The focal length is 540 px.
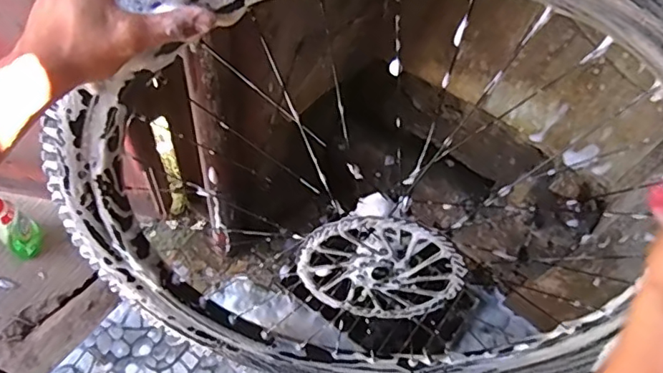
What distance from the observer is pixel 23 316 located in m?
0.85

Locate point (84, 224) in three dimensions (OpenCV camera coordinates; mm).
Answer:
(-283, 44, 596)

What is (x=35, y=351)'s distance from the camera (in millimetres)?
825

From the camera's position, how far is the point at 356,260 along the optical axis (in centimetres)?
55.6

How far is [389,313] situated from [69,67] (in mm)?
416

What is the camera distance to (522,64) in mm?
679

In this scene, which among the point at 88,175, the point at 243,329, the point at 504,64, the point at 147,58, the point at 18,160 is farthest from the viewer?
the point at 18,160

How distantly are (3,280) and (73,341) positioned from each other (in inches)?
6.56

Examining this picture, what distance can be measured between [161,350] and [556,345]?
1.898ft

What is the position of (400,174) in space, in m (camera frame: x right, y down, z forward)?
(0.112, -0.019, 0.897)

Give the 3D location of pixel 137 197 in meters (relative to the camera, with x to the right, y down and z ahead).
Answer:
(-0.333, 0.020, 0.902)

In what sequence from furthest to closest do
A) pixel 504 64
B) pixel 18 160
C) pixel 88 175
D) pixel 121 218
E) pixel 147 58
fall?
pixel 18 160 → pixel 504 64 → pixel 121 218 → pixel 88 175 → pixel 147 58

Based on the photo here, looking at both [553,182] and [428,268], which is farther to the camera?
[553,182]

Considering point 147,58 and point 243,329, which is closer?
point 147,58

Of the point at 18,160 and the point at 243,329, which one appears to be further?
the point at 18,160

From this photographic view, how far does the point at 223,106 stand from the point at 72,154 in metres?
0.17

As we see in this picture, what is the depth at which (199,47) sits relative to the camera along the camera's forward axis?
519mm

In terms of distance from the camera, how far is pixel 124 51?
1.301 feet

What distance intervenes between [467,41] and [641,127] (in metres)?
0.23

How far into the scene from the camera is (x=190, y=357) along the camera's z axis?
83.3 cm

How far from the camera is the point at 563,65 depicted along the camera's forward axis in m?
0.65

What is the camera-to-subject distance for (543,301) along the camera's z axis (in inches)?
35.29

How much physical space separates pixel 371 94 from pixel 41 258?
24.72 inches
